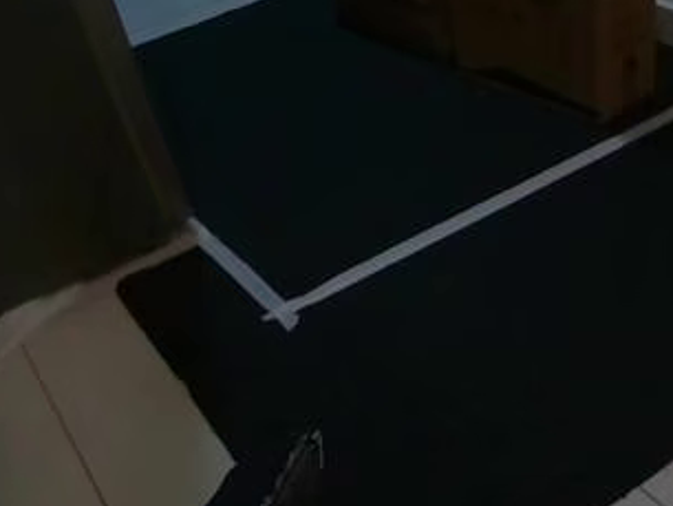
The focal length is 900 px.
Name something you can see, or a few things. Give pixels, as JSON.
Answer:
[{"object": "black mat", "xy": [495, 299]}]

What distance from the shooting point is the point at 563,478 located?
102.2 centimetres

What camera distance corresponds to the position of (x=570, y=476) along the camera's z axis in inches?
40.27

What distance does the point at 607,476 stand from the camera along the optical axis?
101.3 centimetres

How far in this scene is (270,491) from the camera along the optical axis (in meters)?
0.101

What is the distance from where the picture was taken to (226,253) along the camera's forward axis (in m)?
1.504

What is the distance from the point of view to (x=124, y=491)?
1.139 m
